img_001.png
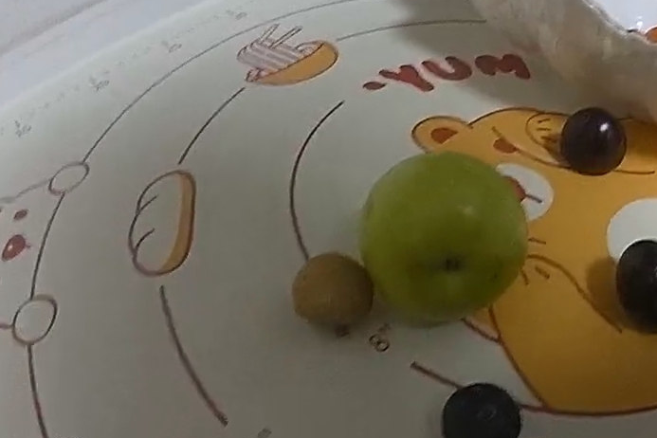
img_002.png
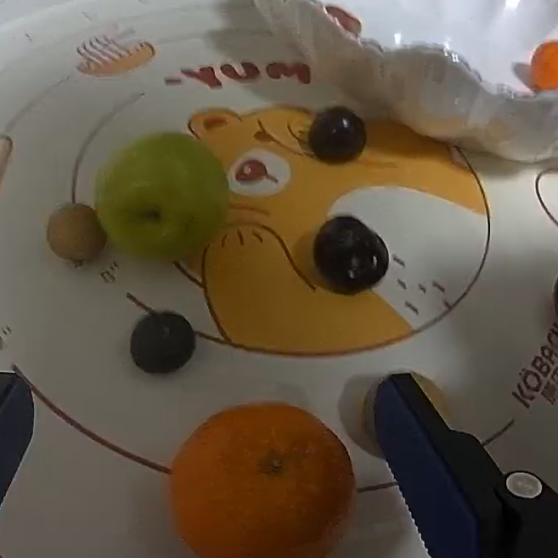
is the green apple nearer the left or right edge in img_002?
left

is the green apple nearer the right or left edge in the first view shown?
right

